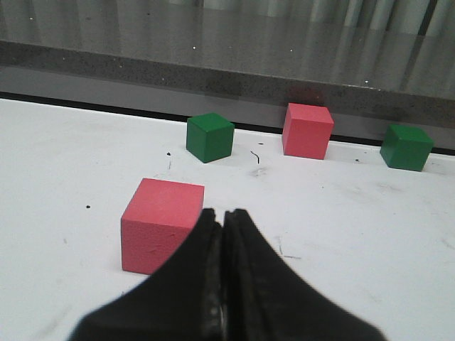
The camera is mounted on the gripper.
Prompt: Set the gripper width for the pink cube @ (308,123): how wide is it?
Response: Probably around 6.6 cm.

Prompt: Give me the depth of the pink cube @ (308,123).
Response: 48.8 cm from the camera.

